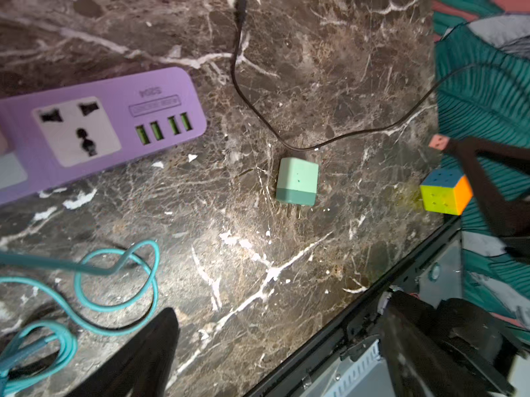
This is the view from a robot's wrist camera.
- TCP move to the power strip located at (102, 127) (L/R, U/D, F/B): left: 0.11m, then up: 0.06m, then forward: 0.09m
